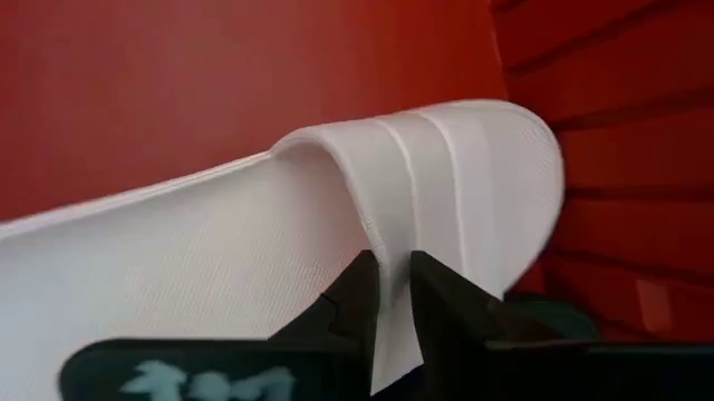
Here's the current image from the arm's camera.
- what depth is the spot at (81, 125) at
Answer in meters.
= 0.125
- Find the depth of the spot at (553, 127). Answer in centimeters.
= 16.1
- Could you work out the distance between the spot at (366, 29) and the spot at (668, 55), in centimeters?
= 11.0
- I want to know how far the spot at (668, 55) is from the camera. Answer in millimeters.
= 115
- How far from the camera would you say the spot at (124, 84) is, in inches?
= 5.1
